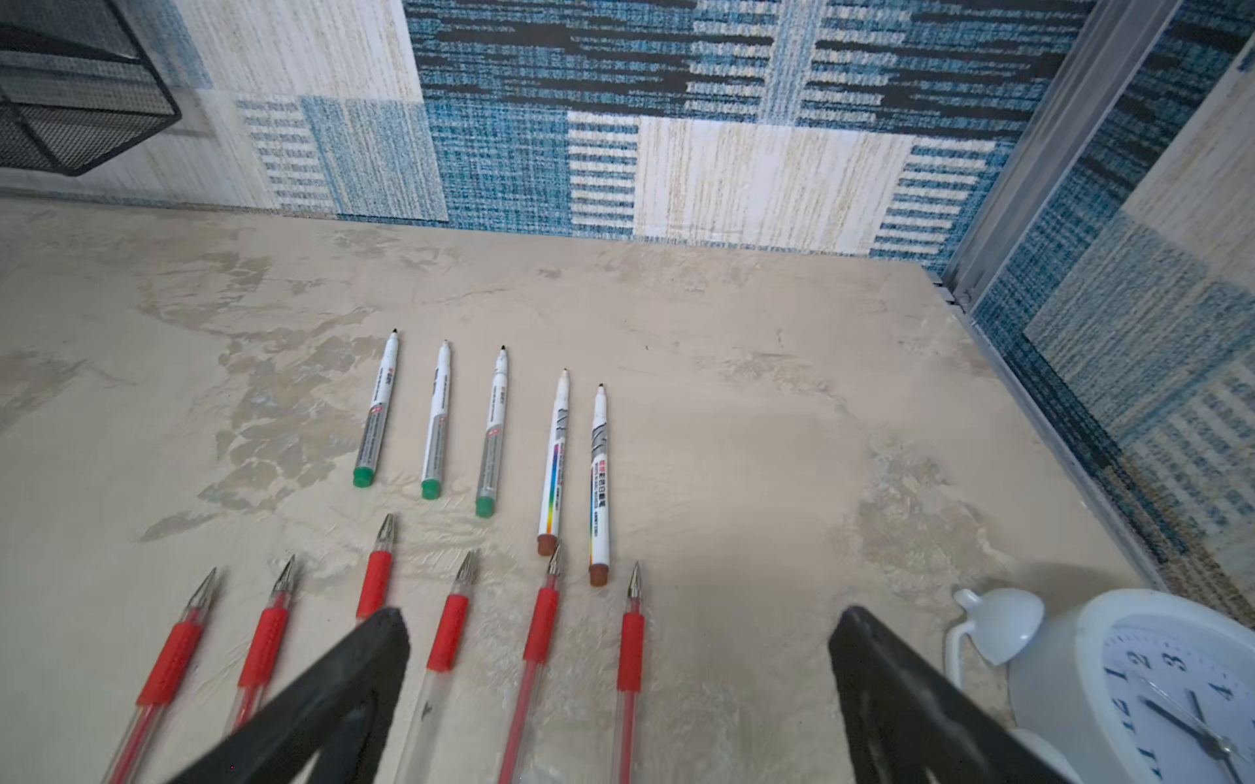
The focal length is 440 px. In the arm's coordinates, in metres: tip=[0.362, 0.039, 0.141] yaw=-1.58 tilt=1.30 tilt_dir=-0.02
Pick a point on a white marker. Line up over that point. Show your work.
White marker: at (555, 455)
Where the gripper would land: (607, 761)
Error right in the picture ≈ -0.032 m
Error up in the picture ≈ 0.136 m
Picture right, in the arm's axes = (cos(yaw), sin(yaw)) = (cos(-1.58), sin(-1.58)) = (-0.009, -1.000)
Picture up, in the arm's axes = (-sin(yaw), cos(yaw)) = (1.000, -0.009)
Move = error right * picture right + error up * picture up = -0.032 * (-0.009, -1.000) + 0.136 * (1.000, -0.009) = (0.136, 0.031) m
Goal = tip + move = (0.362, 0.039) + (0.136, 0.031) = (0.498, 0.070) m
Distance to move = sqrt(0.136^2 + 0.031^2) = 0.139 m
Lined up already (within 0.02 m)? 0.139 >= 0.02, so no
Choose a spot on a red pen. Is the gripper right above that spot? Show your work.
Red pen: at (159, 692)
Where the gripper would land: (607, 761)
Error right in the picture ≈ -0.188 m
Error up in the picture ≈ 0.021 m
Picture right, in the arm's axes = (cos(yaw), sin(yaw)) = (cos(-1.58), sin(-1.58)) = (-0.009, -1.000)
Picture up, in the arm's axes = (-sin(yaw), cos(yaw)) = (1.000, -0.009)
Move = error right * picture right + error up * picture up = -0.188 * (-0.009, -1.000) + 0.021 * (1.000, -0.009) = (0.023, 0.188) m
Goal = tip + move = (0.362, 0.039) + (0.023, 0.188) = (0.385, 0.227) m
Distance to move = sqrt(0.023^2 + 0.188^2) = 0.189 m
Lined up (within 0.02 m)? 0.189 >= 0.02, so no
